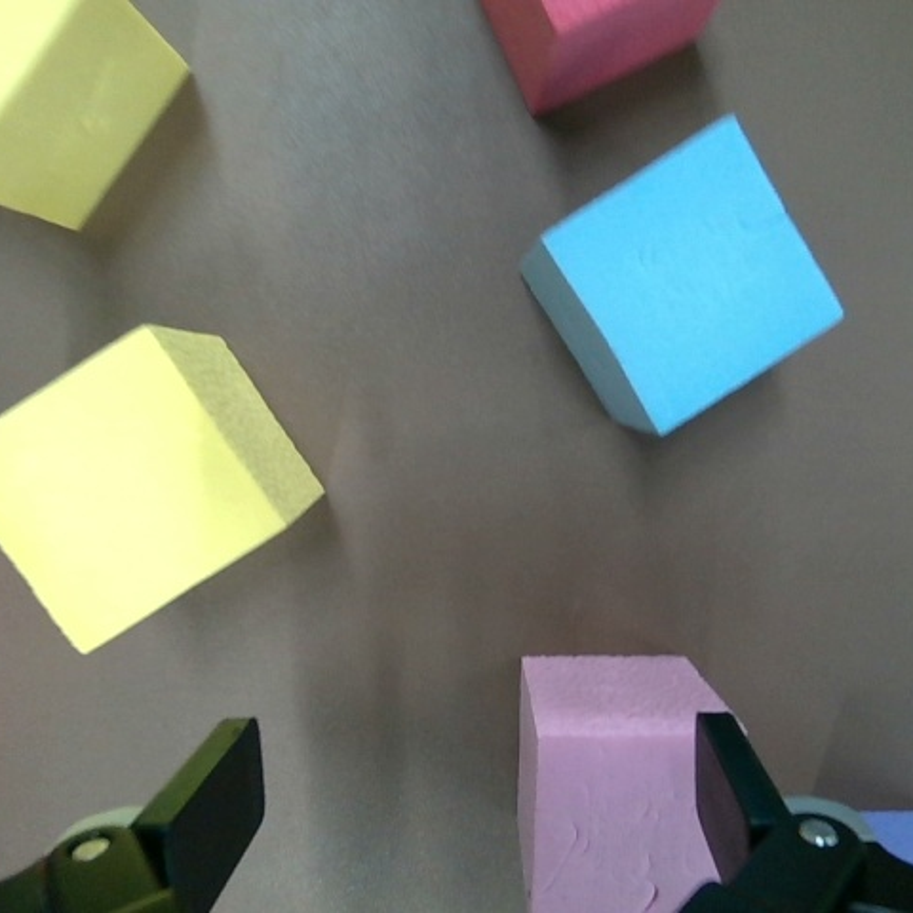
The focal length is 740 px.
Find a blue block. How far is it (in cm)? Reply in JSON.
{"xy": [681, 284], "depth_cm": 19.0}
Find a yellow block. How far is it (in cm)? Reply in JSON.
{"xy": [145, 470], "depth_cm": 18.1}
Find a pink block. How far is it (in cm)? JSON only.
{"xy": [609, 828], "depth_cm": 20.4}
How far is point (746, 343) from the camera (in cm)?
19.4
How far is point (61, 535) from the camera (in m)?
0.18
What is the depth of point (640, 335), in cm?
19.1
